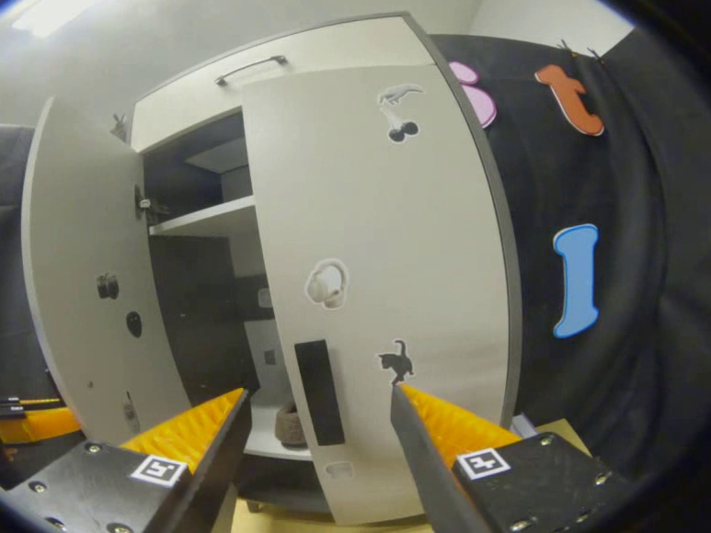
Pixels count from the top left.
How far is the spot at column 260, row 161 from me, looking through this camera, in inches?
around 13.5 in
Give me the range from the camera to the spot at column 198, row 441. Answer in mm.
around 82 mm
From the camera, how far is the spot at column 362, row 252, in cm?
around 33.6 cm
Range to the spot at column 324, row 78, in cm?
around 32.6 cm
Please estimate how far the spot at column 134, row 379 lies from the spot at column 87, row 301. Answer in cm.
around 13.9 cm
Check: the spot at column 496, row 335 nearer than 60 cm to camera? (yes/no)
yes
